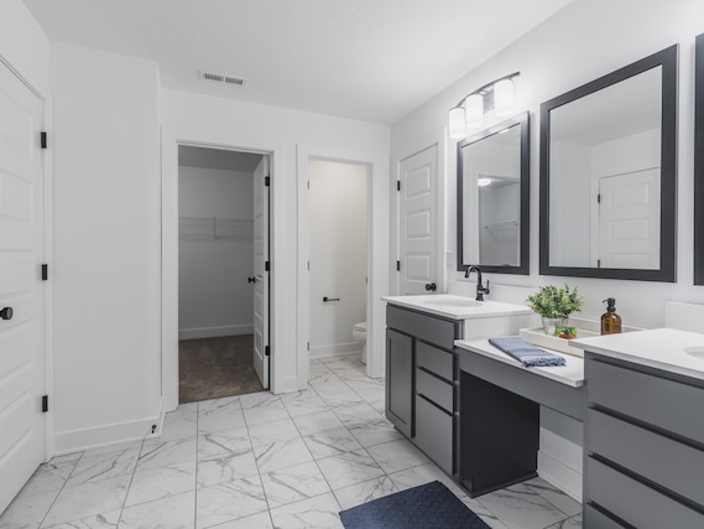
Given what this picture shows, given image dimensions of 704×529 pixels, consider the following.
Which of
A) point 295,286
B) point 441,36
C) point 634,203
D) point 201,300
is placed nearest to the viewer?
point 634,203

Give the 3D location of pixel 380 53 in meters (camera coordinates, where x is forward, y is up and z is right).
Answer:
(2.32, 1.34, 0.18)

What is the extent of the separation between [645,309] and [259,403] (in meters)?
2.65

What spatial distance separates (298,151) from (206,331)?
3.29m

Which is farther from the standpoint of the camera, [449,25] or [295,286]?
[295,286]

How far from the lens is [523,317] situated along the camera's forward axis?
6.30 ft

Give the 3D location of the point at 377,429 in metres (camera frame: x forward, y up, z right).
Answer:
(2.48, -1.12, 0.18)

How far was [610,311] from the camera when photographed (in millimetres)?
1501

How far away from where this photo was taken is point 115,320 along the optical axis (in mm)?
2378

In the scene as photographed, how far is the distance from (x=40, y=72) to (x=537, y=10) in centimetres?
272

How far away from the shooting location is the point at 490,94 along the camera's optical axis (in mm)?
2279

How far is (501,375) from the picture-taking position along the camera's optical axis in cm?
154

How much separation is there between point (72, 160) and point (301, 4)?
1.62 metres

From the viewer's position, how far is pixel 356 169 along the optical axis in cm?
431

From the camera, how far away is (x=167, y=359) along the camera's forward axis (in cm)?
282

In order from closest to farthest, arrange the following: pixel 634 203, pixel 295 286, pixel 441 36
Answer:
pixel 634 203 < pixel 441 36 < pixel 295 286

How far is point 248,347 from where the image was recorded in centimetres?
478

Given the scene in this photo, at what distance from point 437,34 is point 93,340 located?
2.76 meters

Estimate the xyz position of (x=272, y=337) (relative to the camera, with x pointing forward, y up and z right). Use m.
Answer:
(3.16, -0.63, -0.67)

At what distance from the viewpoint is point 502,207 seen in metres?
2.23

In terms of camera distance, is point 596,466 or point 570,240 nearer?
point 596,466

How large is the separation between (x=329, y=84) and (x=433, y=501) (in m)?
2.73

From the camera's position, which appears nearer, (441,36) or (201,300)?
(441,36)
